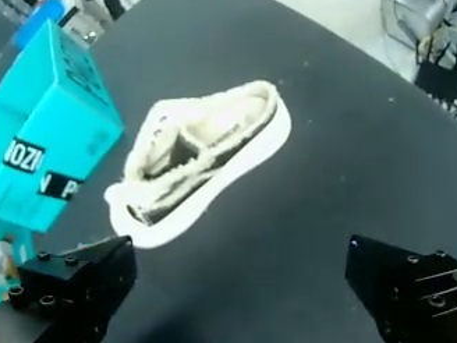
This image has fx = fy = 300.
the shoe at x=195, y=145 breadth: 12.5 cm.
nearest to cam (the teal shoebox at x=53, y=117|the shoe at x=195, y=145): The shoe.
